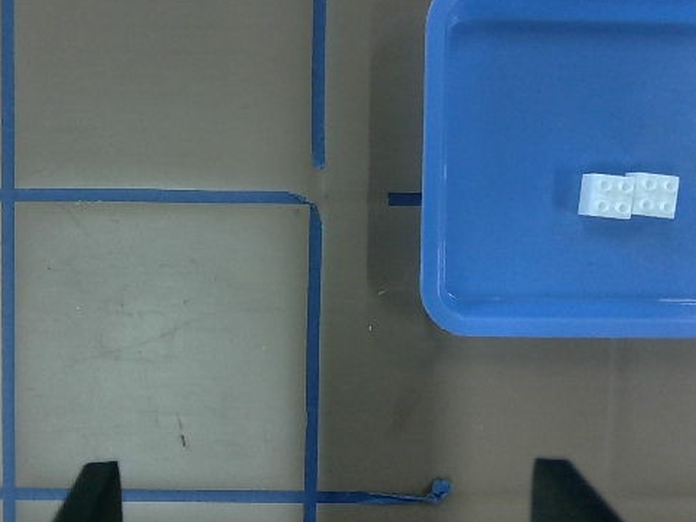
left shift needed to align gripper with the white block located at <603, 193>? Nope.
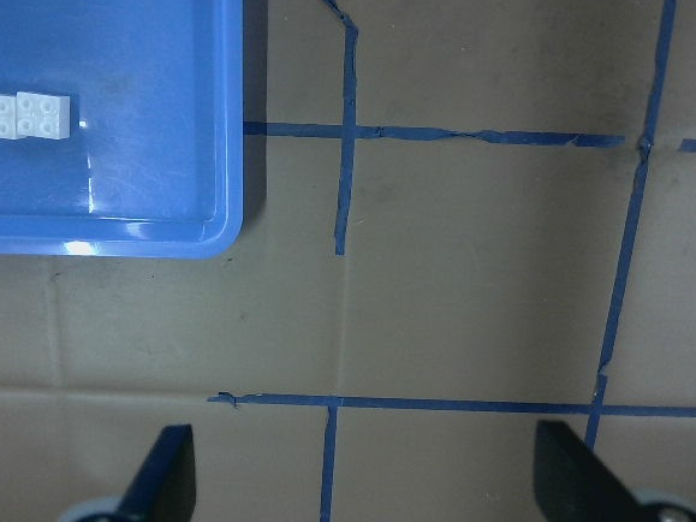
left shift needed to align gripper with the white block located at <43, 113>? Yep.
